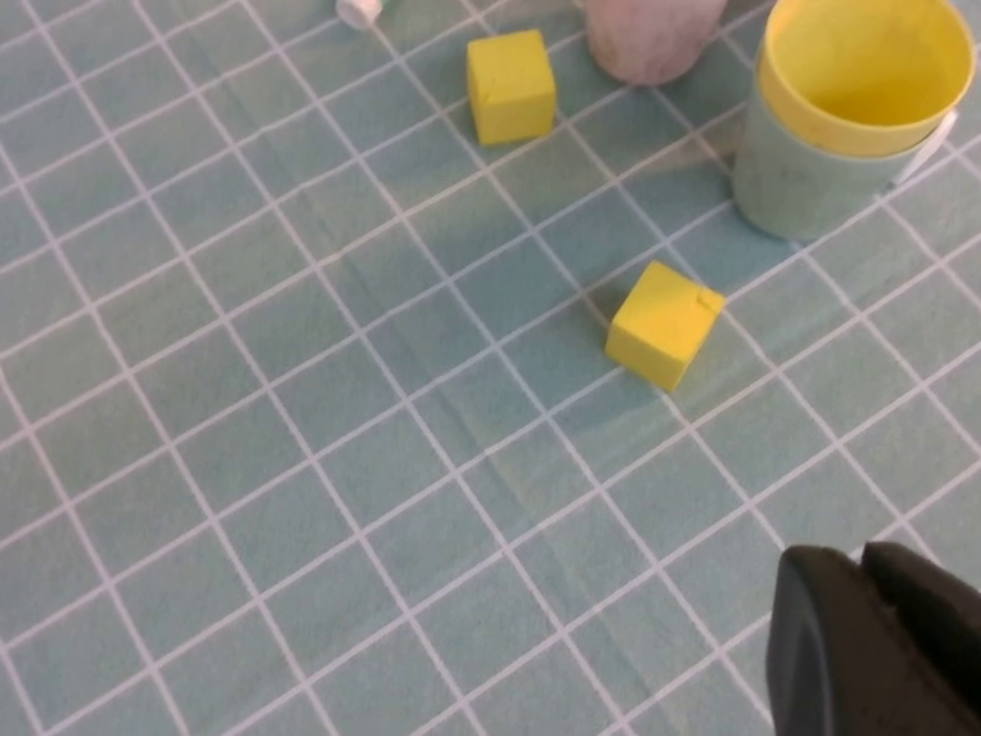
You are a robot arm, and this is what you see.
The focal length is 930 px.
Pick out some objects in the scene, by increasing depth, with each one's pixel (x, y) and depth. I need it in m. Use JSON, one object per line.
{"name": "yellow cube", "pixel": [667, 318], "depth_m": 0.383}
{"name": "light green cup", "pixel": [787, 187], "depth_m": 0.388}
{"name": "yellow cup", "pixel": [869, 78], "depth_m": 0.406}
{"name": "yellow cube", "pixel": [511, 83], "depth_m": 0.423}
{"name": "white plastic part", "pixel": [935, 140], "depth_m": 0.424}
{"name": "pink cup", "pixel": [638, 42], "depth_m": 0.428}

